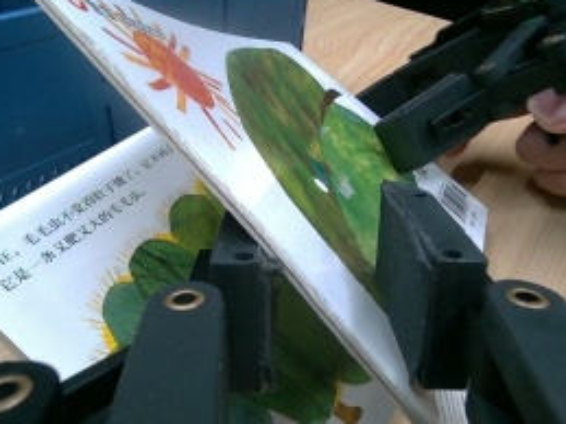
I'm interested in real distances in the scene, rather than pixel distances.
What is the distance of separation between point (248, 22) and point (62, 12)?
20.9 cm

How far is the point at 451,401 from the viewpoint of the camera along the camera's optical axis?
0.093m

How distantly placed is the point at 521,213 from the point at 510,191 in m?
0.019

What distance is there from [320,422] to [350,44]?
1.200 ft

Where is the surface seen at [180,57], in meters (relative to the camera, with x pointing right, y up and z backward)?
(-0.026, 0.039, -0.120)

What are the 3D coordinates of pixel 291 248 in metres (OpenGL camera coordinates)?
(0.002, -0.007, -0.090)

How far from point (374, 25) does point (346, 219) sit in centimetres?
41.0

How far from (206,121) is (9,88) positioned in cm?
12.2

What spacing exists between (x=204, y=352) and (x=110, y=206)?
85mm

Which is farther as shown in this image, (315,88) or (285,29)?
(285,29)

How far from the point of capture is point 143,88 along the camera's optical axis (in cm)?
9.1

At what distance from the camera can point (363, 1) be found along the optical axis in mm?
550

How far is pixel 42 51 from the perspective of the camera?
185 mm

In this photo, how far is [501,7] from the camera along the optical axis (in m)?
0.221

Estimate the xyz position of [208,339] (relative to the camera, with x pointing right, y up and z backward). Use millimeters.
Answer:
(-9, -16, -61)

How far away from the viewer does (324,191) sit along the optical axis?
0.133 metres

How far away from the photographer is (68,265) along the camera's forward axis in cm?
11.1

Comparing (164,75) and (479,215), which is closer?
(164,75)

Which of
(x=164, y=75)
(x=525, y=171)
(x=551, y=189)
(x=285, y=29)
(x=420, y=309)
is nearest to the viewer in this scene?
(x=420, y=309)

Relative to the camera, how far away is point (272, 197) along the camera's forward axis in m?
0.099

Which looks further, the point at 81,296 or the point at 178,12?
the point at 178,12

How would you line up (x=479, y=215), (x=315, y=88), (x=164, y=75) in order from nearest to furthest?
1. (x=164, y=75)
2. (x=315, y=88)
3. (x=479, y=215)

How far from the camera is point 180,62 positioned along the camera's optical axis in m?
0.119
